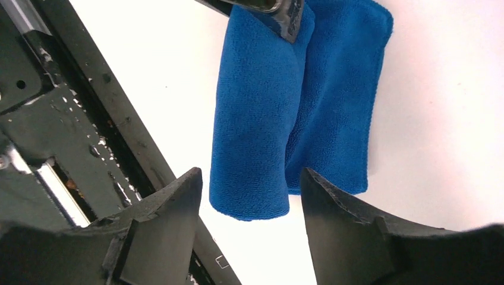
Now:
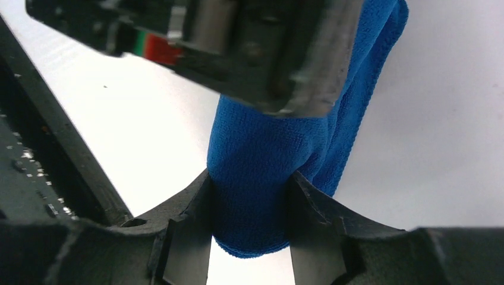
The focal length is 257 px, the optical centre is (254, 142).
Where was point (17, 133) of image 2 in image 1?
[94, 125]
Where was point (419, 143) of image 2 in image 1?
[406, 126]
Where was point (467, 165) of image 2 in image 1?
[442, 143]
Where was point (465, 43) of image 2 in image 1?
[436, 50]
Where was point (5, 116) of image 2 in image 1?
[85, 111]
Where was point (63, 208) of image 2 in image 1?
[129, 186]
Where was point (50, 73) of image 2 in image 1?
[122, 77]
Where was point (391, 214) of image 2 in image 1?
[387, 183]
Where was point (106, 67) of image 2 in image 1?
[167, 71]
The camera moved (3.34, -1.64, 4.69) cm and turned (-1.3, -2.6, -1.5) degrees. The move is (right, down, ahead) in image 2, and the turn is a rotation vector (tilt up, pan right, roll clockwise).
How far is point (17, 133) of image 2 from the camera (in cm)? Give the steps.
In image 1: (94, 125)
Lens distortion: small
Corrected for the turn = (94, 125) rotated by (1.3, 2.6, 1.5) degrees = (110, 116)
Shift in x = 110 - 17 = 93 px
Pixels from centre = 110 - 254 = -144 px
Depth = (focal length * move right - pixels from centre * move ahead) / shift = (257 * 3.34 - (-144) * 4.69) / 93 = (858.38 - (-675.36)) / 93 = 1533.74 / 93 = 16.5 cm
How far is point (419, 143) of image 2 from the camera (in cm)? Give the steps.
In image 1: (406, 126)
Lens distortion: small
Corrected for the turn = (406, 126) rotated by (1.3, 2.6, 1.5) degrees = (423, 124)
Shift in y = 124 - 143 = -19 px
Pixels from centre = 124 - 142 = -18 px
Depth = (focal length * move down - pixels from centre * move ahead) / shift = (257 * (-1.64) - (-18) * 4.69) / (-19) = (-421.48 - (-84.42)) / (-19) = -337.06 / (-19) = 17.7 cm
